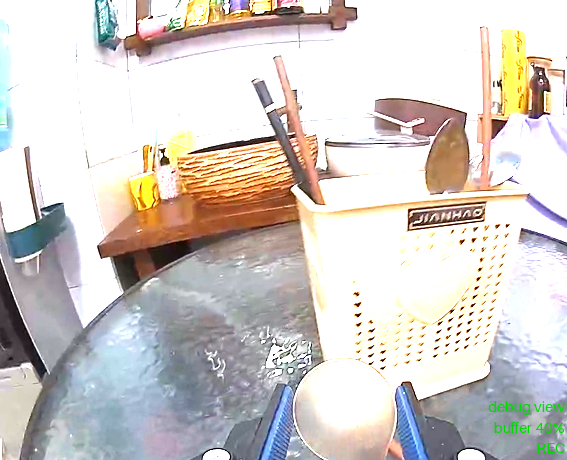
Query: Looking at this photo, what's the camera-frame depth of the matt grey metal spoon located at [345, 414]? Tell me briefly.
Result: Somewhere near 11.1cm.
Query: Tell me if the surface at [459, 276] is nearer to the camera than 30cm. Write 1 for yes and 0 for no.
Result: 1
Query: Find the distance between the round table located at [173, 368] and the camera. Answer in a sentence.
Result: The camera is 31.2cm from the round table located at [173, 368].
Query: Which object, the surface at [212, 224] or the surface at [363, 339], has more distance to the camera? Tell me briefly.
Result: Farther: the surface at [212, 224]
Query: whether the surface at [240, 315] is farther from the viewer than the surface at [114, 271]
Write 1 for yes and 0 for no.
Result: 0
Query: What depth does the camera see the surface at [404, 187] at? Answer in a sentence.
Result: I'd estimate 24.4cm.
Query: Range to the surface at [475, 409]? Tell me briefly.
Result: About 20.5cm.
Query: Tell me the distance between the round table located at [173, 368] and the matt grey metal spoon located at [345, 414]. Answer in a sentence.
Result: I'd say 24.8cm.
